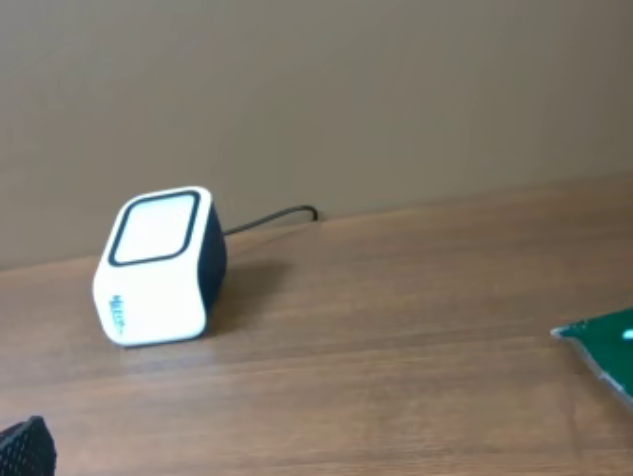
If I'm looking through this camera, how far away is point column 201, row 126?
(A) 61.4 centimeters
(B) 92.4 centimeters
A
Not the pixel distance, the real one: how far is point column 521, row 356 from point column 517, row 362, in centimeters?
0.5 centimeters.
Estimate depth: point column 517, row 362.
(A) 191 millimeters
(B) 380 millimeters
B
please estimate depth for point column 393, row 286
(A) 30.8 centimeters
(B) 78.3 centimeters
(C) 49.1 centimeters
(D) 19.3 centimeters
C
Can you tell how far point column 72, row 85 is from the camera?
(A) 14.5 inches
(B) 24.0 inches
B
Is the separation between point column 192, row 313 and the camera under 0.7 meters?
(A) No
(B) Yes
B
